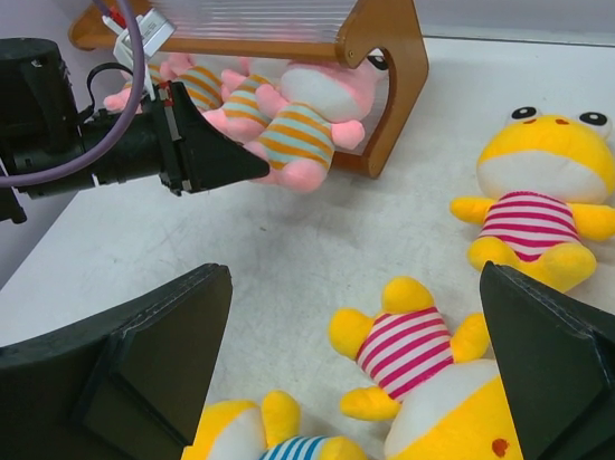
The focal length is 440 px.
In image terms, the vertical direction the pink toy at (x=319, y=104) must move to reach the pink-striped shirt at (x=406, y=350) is down.
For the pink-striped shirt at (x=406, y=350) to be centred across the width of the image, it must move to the left.
